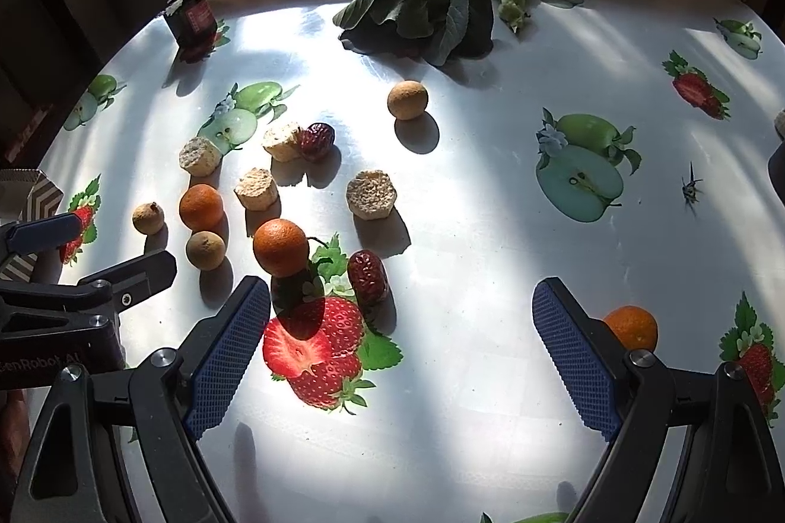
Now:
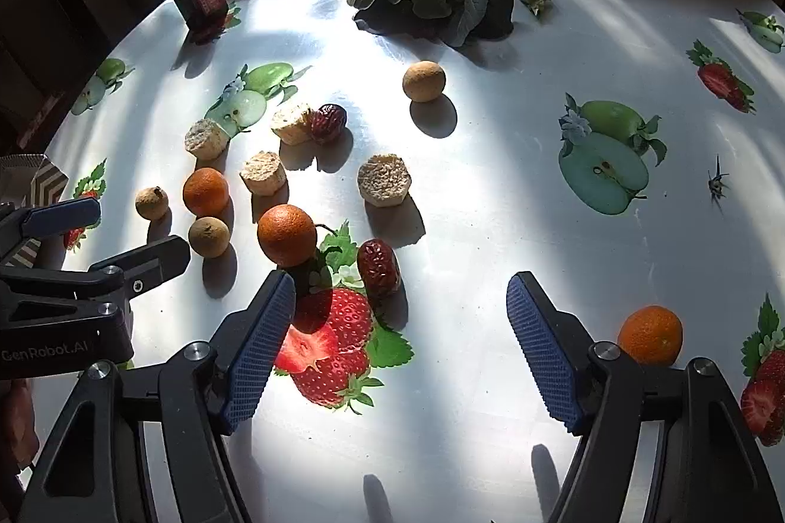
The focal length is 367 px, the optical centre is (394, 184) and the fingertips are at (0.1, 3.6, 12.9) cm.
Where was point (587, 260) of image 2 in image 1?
[564, 265]
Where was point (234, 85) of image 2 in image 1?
[225, 103]
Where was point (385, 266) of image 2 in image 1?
[374, 275]
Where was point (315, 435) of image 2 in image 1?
[312, 435]
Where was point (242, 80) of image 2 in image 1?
[232, 99]
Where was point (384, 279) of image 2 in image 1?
[373, 287]
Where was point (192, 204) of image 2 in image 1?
[188, 219]
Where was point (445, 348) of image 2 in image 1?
[433, 350]
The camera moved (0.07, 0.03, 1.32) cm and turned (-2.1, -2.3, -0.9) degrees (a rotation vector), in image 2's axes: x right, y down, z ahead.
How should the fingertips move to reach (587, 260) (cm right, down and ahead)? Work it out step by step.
Same point in image 1: (564, 265)
Lens distortion: too large to triangulate
Estimated depth ~ 16.8 cm
Right of the camera ~ 9.9 cm
Down from the camera ~ 4.0 cm
From the fingertips = (right, down, depth) - fingertips = (9.9, 4.0, 16.8) - (0.1, 3.6, 12.9) = (9.8, 0.4, 3.9) cm
Would the fingertips close on that exact spot? no
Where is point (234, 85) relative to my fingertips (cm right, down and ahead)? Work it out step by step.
Same point in image 1: (225, 103)
Lens distortion: too large to triangulate
Estimated depth ~ 29.0 cm
Right of the camera ~ -13.9 cm
Down from the camera ~ -8.6 cm
From the fingertips = (right, down, depth) - fingertips = (-13.9, -8.6, 29.0) - (0.1, 3.6, 12.9) = (-14.0, -12.2, 16.1) cm
Would the fingertips close on that exact spot? no
